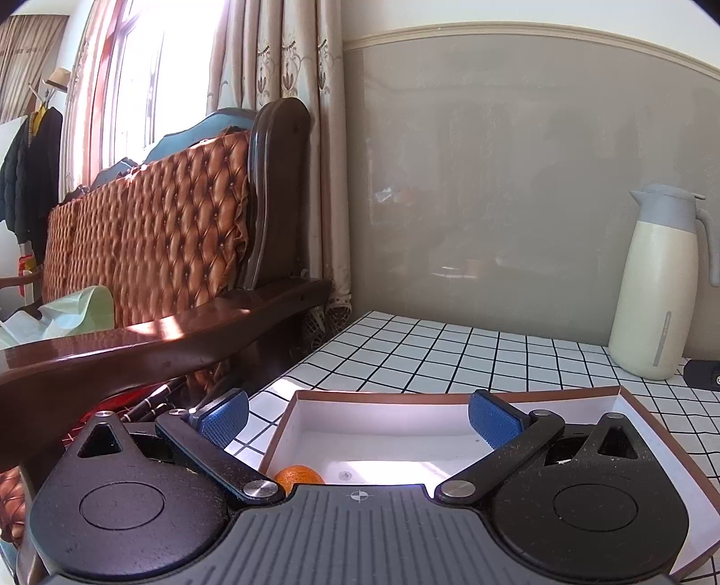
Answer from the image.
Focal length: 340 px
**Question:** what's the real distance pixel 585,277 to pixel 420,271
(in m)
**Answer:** 0.304 m

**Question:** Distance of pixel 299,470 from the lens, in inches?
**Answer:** 8.2 in

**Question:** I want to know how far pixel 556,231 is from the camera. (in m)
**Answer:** 0.486 m

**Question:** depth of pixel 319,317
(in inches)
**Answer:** 26.2 in

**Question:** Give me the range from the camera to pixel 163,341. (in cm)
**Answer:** 30.7 cm

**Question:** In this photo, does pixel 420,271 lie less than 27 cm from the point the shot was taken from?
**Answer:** no

